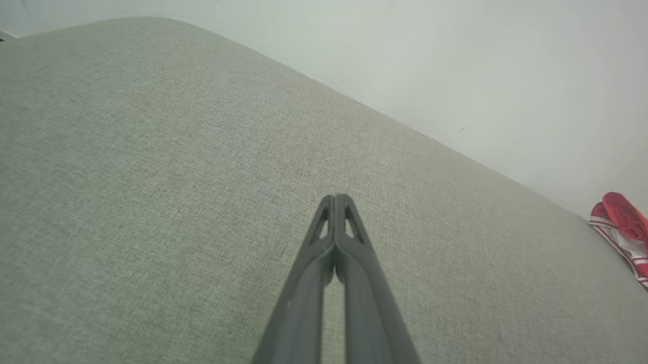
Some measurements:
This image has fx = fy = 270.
Q: i need the depth for the point at x=364, y=10
Answer in centimeters. Format: JSON
A: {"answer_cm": 53.1}
Q: Does the camera see the point at x=549, y=286 from a shorter distance than the point at x=427, y=15? Format: JSON
A: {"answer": true}
Q: how much deeper in the frame is the point at x=48, y=60 than the point at x=276, y=224
Answer in centimeters. Format: JSON
A: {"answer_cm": 4.4}
Q: How much distance separates the camera from the point at x=370, y=54? Answer in centimeters. Format: JSON
A: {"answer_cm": 57.2}
